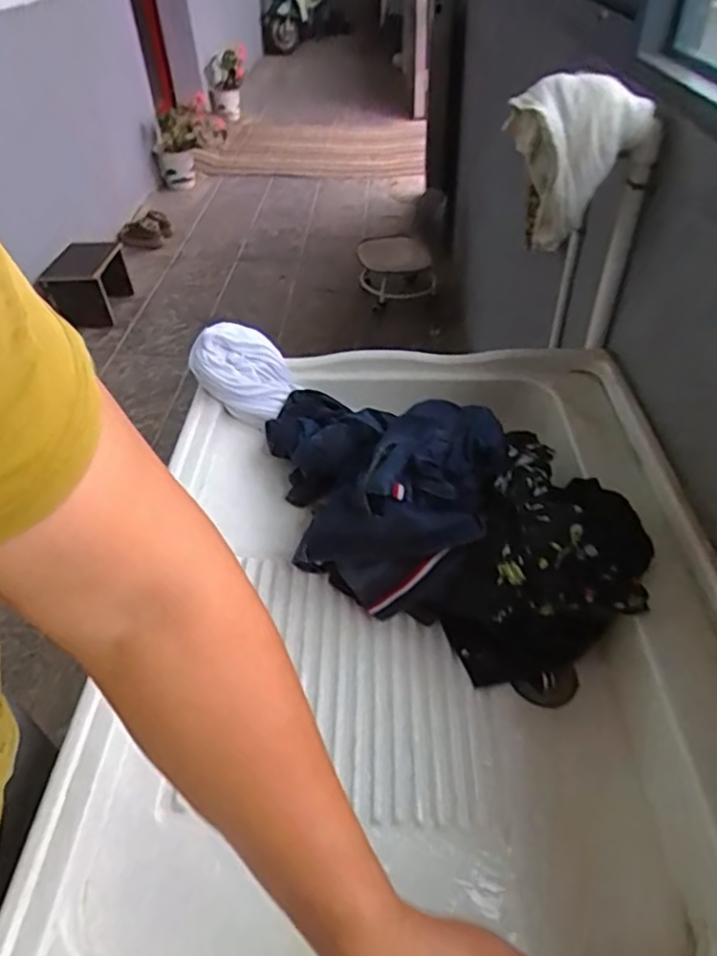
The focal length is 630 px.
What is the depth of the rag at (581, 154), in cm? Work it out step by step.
Endpoints: (554, 73), (554, 252)
Real size: about 20.9 cm
Size in the image = 252 - 73 = 179 px
Distance = focal length * real size / size in the image = 630 * 20.9 / 179 = 73.6 cm
